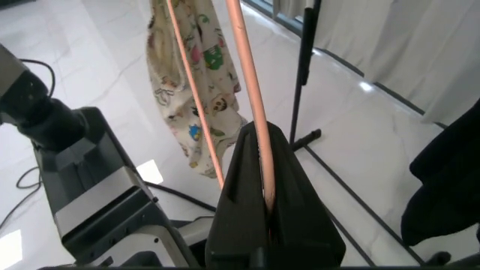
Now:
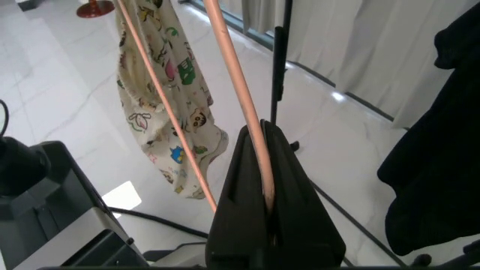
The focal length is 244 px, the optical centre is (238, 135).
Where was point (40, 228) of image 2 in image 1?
[78, 180]
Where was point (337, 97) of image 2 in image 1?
[365, 87]
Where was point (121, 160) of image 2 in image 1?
[147, 136]
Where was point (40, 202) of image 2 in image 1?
[79, 158]
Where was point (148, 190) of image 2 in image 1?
[169, 168]
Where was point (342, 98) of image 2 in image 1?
[370, 88]
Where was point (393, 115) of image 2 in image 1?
[424, 108]
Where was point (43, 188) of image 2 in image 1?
[81, 146]
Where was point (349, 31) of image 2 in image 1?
[384, 18]
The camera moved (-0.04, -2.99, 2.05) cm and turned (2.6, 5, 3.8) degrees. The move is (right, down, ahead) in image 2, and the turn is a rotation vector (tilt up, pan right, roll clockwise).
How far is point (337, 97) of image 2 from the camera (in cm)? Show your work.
Match in image 1: (365, 87)
Lens distortion: small
Without the rotation = (365, 87) rotated by (-2.6, -5, -3.8) degrees = (335, 93)
Parallax in y = 93 - 97 = -4 px, too small to triangulate
Estimated depth ≈ 158.0 cm
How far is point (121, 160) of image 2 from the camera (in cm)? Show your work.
Match in image 1: (147, 136)
Lens distortion: small
Without the rotation = (147, 136) rotated by (-2.6, -5, -3.8) degrees = (122, 154)
Parallax in y = 154 - 160 = -6 px, too small to triangulate
Estimated depth ≈ 134.9 cm
